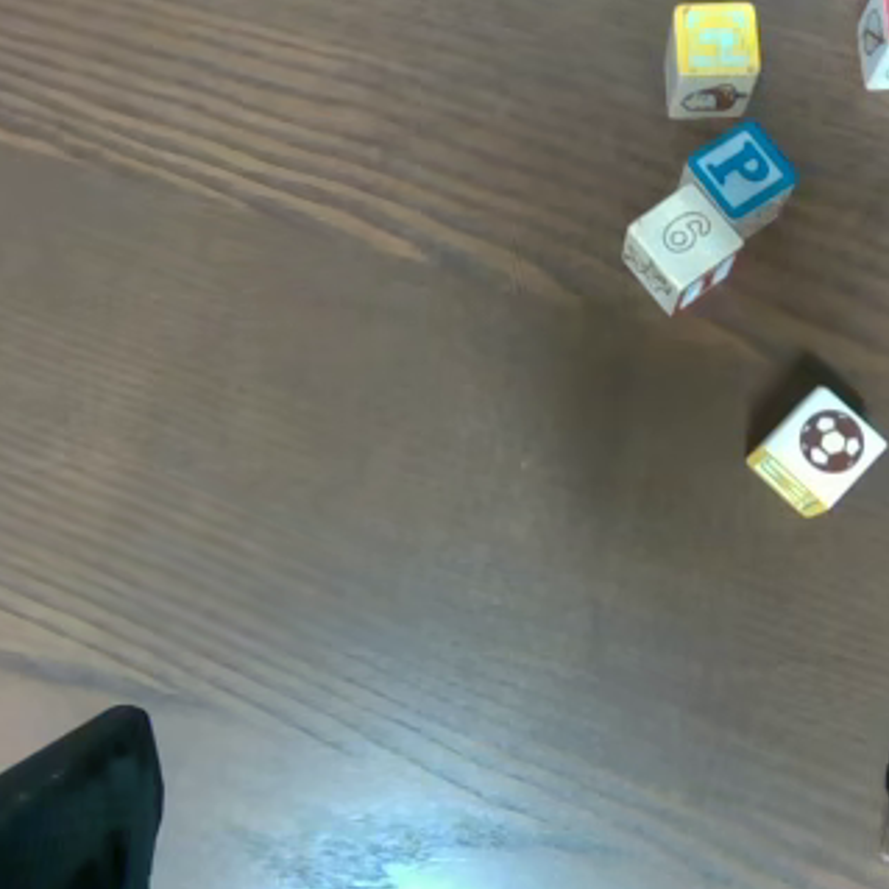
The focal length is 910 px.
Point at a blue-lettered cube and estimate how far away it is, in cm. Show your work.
Location: (737, 171)
Edge pixels: (711, 146), (778, 213)
Size in pixels = sqrt((778 - 711)^2 + (213 - 146)^2) = 95 px
Real size ≈ 3.4 cm
Depth = focal length * real size / size in pixels = 910 * 3.4 / 95 = 32.6 cm
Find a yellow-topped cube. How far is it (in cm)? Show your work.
Location: (712, 59)
Edge pixels: (713, 4), (713, 115)
Size in pixels = 115 - 4 = 111 px
Real size ≈ 4.0 cm
Depth = focal length * real size / size in pixels = 910 * 4.0 / 111 = 32.8 cm
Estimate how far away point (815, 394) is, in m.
0.30
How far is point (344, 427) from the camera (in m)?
0.34
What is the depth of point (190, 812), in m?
0.31
